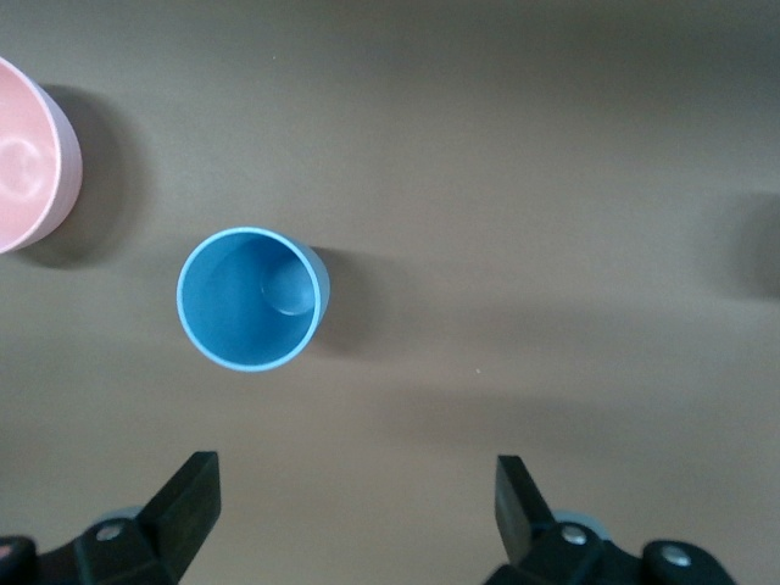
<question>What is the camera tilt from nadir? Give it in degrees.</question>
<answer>7</answer>
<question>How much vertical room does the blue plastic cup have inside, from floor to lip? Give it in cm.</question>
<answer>10</answer>
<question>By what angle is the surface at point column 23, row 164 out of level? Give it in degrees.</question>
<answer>2</answer>
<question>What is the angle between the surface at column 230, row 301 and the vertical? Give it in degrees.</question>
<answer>6</answer>
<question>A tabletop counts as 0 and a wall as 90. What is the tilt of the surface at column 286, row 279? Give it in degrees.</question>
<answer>3</answer>
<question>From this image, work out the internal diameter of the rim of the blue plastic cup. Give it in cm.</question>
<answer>7</answer>
